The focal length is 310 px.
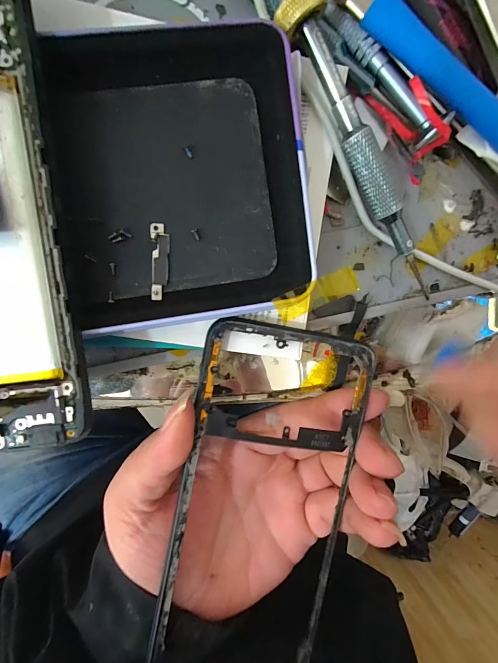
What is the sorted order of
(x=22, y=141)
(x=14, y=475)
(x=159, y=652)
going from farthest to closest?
1. (x=14, y=475)
2. (x=159, y=652)
3. (x=22, y=141)

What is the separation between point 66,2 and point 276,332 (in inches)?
5.35

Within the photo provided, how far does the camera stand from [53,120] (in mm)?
101

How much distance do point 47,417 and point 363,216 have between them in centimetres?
14.4

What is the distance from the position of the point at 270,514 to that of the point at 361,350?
100 millimetres

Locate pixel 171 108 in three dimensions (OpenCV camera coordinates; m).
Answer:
(-0.028, -0.080, 0.113)

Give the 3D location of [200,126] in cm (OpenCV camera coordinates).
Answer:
(-1.8, -7.5, 11.5)

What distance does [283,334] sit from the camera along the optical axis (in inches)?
5.09

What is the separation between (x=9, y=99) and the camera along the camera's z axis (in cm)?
9.2

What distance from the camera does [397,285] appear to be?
0.485 feet

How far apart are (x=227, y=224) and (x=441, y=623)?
2.505ft

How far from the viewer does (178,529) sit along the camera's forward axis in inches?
5.20

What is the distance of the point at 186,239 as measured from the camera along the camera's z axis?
4.64 inches

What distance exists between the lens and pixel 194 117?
11.4 cm

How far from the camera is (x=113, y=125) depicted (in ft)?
0.363

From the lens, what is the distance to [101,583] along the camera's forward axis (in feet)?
0.471

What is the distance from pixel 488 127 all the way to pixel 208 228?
0.403 ft

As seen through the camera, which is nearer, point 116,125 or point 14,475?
point 116,125

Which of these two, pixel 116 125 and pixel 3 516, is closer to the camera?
pixel 116 125

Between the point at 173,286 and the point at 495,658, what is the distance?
779 millimetres

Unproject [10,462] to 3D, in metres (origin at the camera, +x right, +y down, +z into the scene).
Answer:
(-0.270, 0.148, 0.354)

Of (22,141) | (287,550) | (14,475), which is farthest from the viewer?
(14,475)

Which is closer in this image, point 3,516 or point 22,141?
point 22,141
